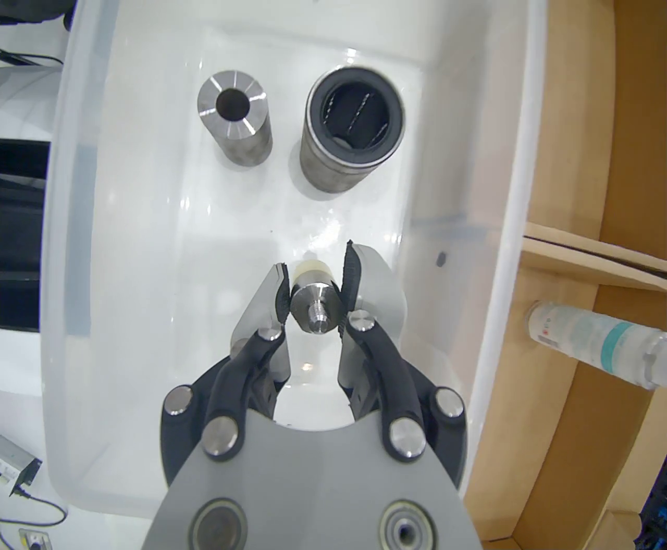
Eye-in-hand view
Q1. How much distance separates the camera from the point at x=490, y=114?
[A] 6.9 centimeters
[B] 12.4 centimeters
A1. [B]

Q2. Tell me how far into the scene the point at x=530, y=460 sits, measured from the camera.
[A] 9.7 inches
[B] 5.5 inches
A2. [A]

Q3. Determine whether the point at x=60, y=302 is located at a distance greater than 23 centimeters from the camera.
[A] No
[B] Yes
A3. [A]

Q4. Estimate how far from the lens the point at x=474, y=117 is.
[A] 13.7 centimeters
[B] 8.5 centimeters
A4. [A]

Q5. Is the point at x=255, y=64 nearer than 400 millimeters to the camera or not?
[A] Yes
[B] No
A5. [A]

